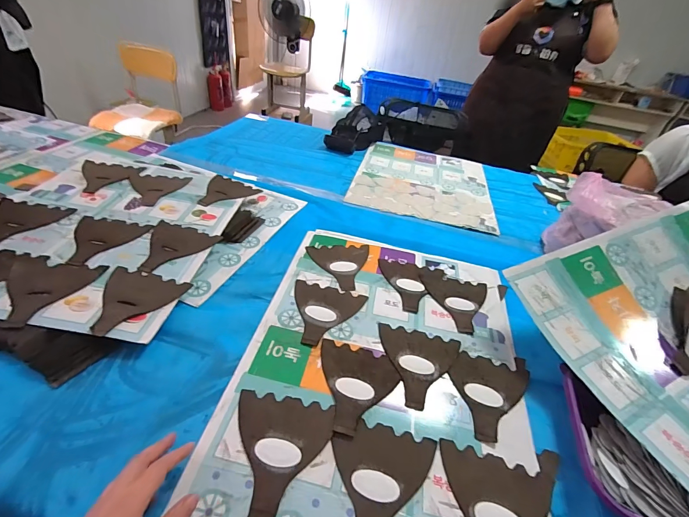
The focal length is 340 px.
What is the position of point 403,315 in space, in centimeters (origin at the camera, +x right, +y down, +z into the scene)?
(9.7, 9.4, 55.9)

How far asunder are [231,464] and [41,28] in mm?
2626

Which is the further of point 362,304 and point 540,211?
point 540,211

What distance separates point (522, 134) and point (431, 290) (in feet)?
4.070

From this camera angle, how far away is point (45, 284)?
0.495m

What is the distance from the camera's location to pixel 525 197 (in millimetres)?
966

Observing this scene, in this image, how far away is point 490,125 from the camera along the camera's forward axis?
5.033 feet

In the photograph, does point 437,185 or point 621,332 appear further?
point 437,185

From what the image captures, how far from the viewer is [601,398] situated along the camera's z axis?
0.427 m

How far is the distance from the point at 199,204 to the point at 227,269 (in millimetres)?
189

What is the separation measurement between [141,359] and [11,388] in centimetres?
13.2

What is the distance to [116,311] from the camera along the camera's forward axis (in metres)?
0.477

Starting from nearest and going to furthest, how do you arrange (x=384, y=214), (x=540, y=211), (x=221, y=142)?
(x=384, y=214)
(x=540, y=211)
(x=221, y=142)

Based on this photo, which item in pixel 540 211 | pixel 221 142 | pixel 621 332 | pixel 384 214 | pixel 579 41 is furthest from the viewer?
pixel 579 41

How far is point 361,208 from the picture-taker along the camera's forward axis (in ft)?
2.659

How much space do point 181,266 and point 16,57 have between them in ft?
3.834

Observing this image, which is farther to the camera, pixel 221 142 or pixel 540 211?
pixel 221 142

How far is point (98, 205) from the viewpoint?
0.655 m

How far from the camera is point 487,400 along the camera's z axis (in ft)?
1.497

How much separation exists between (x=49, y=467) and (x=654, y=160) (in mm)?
1669

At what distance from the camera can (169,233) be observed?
2.040ft

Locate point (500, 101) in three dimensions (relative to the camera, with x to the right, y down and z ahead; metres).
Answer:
(0.693, -0.701, 1.519)

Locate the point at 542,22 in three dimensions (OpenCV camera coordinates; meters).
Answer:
(0.796, -0.948, 1.370)
